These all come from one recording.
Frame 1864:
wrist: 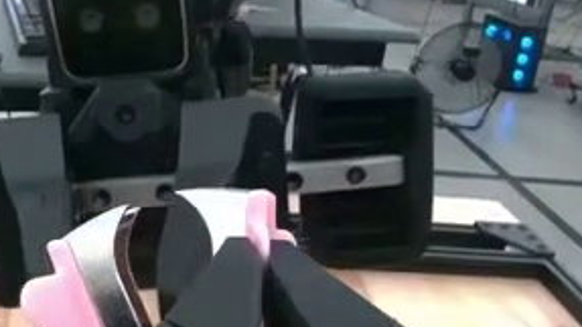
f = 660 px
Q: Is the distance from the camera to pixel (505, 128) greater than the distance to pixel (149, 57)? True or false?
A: True
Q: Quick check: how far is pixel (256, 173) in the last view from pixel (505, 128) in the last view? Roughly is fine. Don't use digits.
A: One hundred sixty-three inches
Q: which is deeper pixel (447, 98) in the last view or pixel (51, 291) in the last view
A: Pixel (447, 98) in the last view
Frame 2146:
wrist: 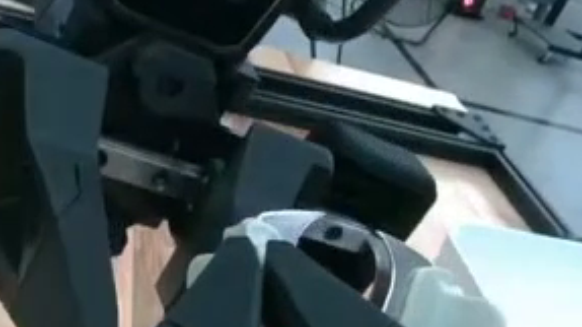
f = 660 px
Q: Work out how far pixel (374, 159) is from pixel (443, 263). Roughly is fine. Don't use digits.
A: Eight inches
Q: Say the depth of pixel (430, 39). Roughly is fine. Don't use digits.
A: One hundred sixty-five inches
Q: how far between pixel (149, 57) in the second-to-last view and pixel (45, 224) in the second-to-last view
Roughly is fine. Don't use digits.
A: Three inches
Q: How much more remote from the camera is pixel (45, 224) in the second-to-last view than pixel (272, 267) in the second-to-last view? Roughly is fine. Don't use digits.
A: Three inches
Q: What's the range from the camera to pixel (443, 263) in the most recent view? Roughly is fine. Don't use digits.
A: Fifteen inches
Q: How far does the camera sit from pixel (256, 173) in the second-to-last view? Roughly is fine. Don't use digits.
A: Eight inches
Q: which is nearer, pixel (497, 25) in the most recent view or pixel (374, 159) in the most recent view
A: Pixel (374, 159) in the most recent view
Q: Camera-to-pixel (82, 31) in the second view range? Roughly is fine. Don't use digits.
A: Seven inches
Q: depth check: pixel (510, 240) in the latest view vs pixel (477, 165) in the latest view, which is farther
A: Pixel (477, 165) in the latest view
